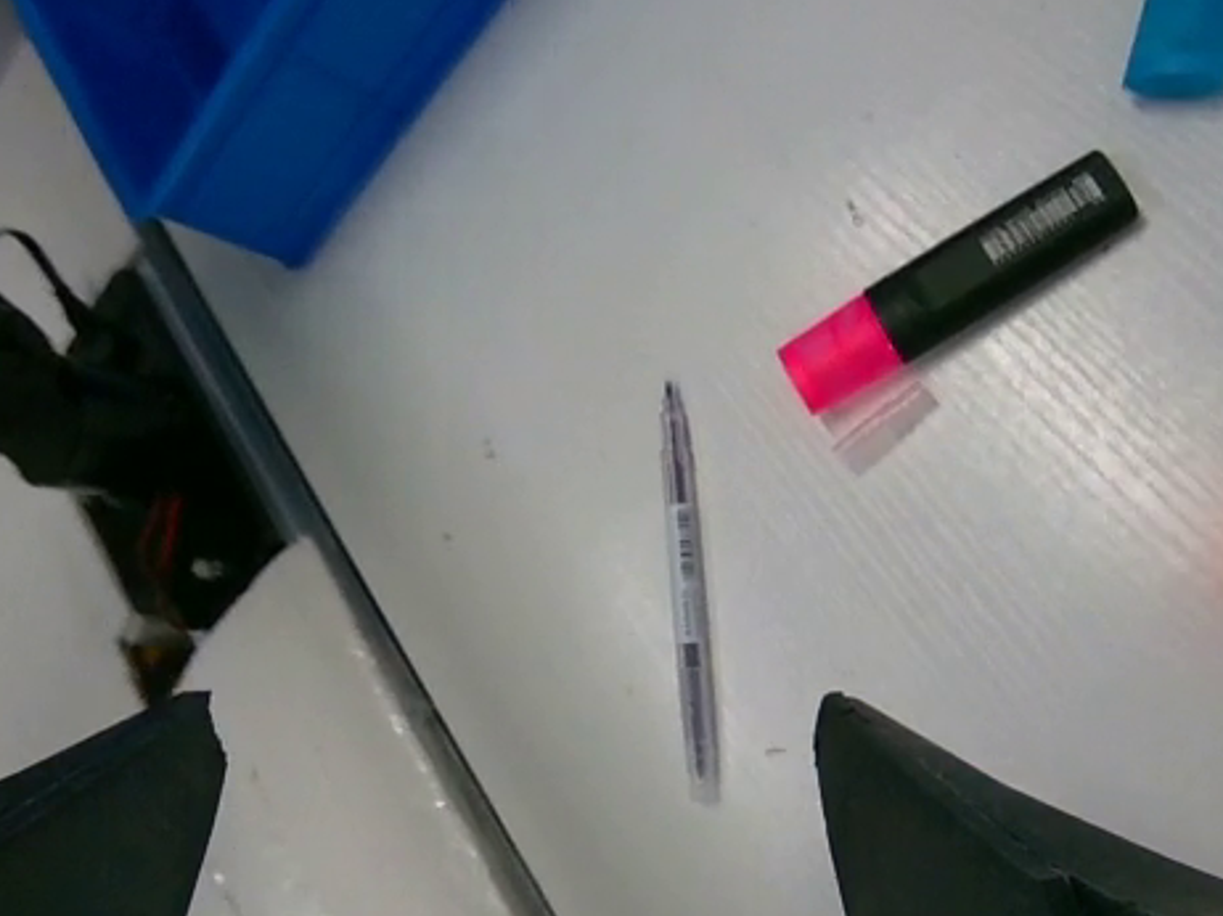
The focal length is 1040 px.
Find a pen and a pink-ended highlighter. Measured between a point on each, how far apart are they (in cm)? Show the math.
Pen: at (694, 660), depth ~ 35.4 cm
Pink-ended highlighter: at (1081, 207), depth ~ 28.7 cm
Gap in the image plane ~ 16.4 cm
Depth gap = 35.4 - 28.7 = 6.7 cm
Distance = sqrt(gap in the image plane**2 + depth gap**2) = sqrt(16.4**2 + 6.7**2) = 17.7 cm
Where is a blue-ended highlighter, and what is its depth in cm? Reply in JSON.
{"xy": [1200, 38], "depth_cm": 27.0}
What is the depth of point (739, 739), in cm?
34.8
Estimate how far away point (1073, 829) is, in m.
0.094
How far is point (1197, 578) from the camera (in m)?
0.276
